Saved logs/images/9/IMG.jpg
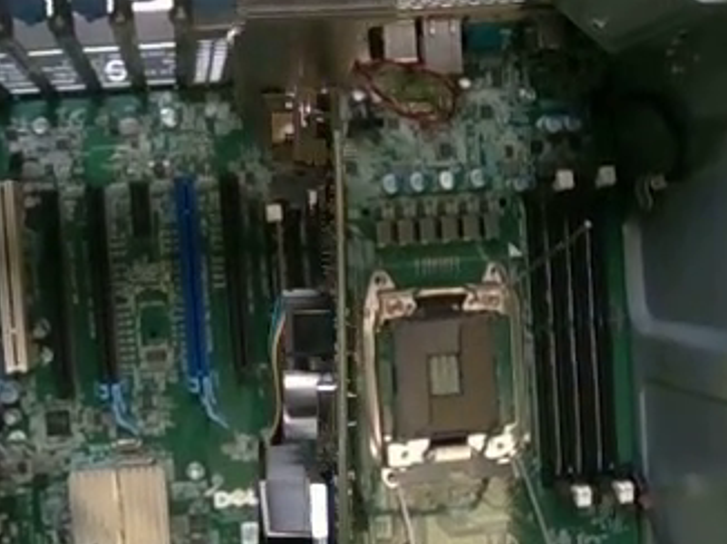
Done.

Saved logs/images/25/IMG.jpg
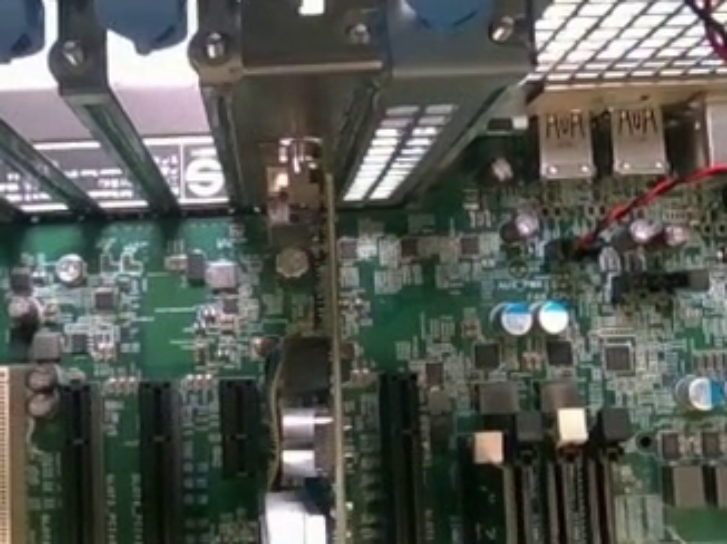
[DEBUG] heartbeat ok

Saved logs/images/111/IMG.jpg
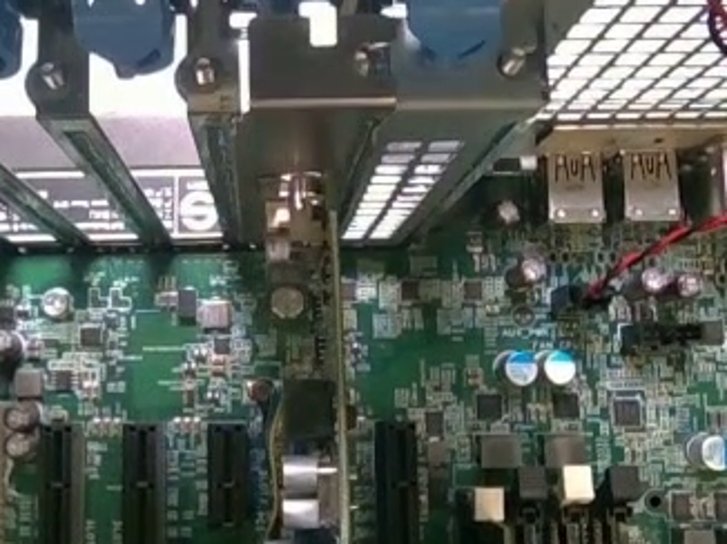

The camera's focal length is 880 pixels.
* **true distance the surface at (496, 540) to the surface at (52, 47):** 15 centimetres
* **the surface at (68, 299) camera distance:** 21 centimetres
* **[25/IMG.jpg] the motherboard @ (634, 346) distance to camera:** 24 centimetres
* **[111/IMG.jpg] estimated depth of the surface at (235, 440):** 21 centimetres
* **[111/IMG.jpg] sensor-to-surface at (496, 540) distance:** 21 centimetres
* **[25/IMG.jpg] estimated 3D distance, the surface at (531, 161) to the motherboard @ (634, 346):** 5 centimetres
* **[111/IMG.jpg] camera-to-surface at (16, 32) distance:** 11 centimetres
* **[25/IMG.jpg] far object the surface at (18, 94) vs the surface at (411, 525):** the surface at (411, 525)
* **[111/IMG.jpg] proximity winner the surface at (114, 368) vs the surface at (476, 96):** the surface at (476, 96)
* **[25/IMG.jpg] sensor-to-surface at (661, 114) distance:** 23 centimetres
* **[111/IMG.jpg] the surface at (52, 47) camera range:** 11 centimetres
